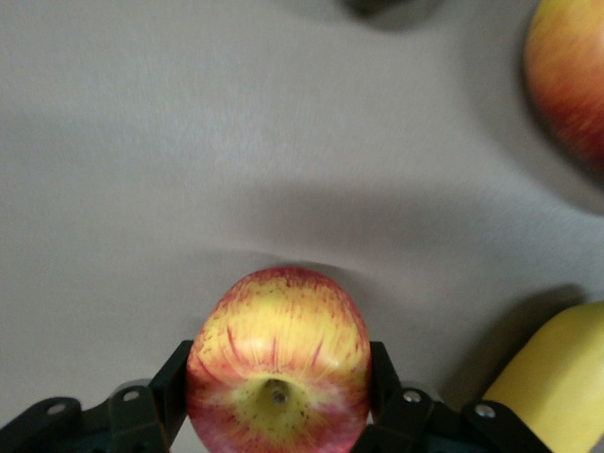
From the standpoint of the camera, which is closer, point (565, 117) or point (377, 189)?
point (565, 117)

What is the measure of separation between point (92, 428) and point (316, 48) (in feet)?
0.558

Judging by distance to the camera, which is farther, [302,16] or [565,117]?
[302,16]

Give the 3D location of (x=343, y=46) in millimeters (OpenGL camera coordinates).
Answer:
(18, 86, -170)

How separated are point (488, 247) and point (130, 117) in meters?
0.188

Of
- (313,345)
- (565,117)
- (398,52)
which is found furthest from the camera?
(398,52)

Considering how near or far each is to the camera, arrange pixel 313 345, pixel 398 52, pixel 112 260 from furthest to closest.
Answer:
pixel 112 260 → pixel 398 52 → pixel 313 345

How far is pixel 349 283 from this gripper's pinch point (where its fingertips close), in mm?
53

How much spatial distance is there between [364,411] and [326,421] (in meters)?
0.014

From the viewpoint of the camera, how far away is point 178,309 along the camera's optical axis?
0.634 feet

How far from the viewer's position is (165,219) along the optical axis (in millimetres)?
186

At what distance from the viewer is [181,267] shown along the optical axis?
190mm

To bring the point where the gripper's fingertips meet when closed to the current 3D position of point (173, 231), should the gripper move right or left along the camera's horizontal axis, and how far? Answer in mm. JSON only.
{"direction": "left", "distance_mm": 57}

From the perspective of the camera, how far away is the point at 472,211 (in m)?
0.177

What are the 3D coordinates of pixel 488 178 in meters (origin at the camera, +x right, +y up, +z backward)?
(0.088, 0.025, -0.174)

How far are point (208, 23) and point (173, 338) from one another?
0.160 metres

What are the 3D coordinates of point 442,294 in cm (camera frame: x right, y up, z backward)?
(6.9, -3.3, -18.4)

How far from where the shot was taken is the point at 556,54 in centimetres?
13.5

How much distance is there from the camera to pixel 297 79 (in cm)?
17.3

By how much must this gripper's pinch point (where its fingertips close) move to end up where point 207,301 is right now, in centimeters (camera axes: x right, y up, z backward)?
(-4.1, 2.5, -2.7)

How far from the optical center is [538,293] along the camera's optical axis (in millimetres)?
182

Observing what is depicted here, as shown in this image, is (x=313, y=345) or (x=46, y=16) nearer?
(x=313, y=345)

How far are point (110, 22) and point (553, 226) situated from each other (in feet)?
0.770

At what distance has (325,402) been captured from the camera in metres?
0.127

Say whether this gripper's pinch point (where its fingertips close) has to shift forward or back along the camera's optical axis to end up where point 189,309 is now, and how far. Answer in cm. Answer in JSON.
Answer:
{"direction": "forward", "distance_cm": 2.9}

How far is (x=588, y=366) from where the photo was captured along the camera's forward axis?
151 mm

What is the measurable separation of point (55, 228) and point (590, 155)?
25.2cm
